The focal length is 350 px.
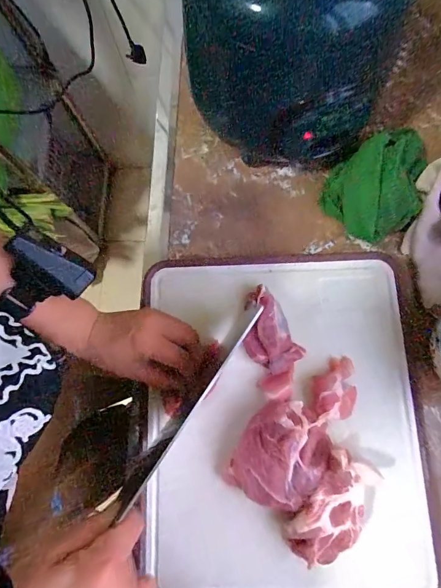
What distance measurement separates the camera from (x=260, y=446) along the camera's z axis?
332 mm

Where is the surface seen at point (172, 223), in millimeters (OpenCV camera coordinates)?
(-62, -91, 454)

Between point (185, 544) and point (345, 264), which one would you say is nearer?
point (185, 544)

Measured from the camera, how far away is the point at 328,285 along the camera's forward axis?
0.41 meters

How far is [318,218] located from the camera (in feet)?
1.45

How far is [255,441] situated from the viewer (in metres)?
0.34

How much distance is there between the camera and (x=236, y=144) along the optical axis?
1.528 ft

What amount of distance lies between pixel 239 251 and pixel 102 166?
71.4cm

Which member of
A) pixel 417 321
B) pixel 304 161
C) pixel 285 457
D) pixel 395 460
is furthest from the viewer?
pixel 304 161

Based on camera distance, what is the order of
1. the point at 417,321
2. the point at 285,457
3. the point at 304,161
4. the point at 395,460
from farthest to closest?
the point at 304,161
the point at 417,321
the point at 395,460
the point at 285,457

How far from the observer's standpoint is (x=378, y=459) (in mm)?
361

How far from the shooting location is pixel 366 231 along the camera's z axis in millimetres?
428

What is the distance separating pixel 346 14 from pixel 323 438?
0.43m

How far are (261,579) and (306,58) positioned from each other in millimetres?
549

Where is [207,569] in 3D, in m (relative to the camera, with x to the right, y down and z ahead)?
(-0.012, 0.275, 0.347)

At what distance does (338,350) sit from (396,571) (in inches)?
8.68

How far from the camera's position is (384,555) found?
34.8 centimetres

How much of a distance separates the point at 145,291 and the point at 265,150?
23.9cm

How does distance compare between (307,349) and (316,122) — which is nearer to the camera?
(307,349)

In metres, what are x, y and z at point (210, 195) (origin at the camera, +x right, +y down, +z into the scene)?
(-0.012, -0.131, 0.463)

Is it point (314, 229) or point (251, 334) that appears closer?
point (251, 334)

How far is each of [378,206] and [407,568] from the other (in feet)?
1.26

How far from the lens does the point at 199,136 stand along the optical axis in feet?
1.57
